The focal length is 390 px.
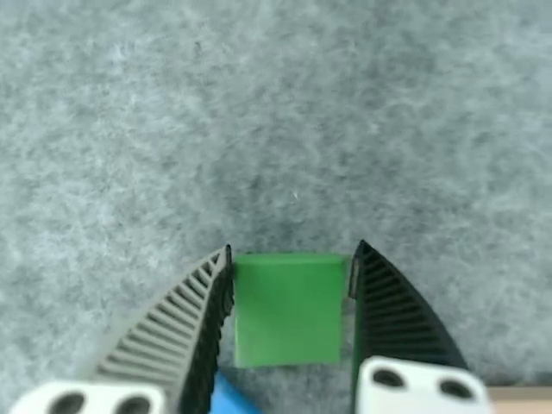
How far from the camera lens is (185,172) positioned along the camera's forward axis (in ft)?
0.420

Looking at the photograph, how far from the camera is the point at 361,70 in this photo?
0.131 metres

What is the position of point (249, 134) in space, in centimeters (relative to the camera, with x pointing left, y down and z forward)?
(0.6, -2.3, 12.9)

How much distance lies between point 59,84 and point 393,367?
12.0 cm

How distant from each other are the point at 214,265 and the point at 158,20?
0.077 metres

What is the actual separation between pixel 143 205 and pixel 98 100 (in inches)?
1.39

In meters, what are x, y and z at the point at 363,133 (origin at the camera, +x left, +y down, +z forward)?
(-0.032, -0.024, 0.134)

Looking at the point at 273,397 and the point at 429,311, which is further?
the point at 273,397

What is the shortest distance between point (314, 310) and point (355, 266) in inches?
0.76

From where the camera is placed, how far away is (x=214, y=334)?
3.97 inches

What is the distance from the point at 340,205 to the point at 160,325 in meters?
0.072

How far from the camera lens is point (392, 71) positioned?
0.132 metres

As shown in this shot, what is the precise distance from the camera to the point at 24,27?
4.64 inches

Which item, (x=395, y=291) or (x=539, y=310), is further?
(x=539, y=310)

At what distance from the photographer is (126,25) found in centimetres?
12.1

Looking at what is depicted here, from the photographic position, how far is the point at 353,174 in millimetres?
135

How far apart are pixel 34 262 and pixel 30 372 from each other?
1.46 inches

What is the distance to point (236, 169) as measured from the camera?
0.130 meters

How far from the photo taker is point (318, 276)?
0.125 meters

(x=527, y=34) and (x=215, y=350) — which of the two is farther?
(x=527, y=34)

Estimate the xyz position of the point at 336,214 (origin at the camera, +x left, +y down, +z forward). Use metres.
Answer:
(-0.024, 0.004, 0.136)
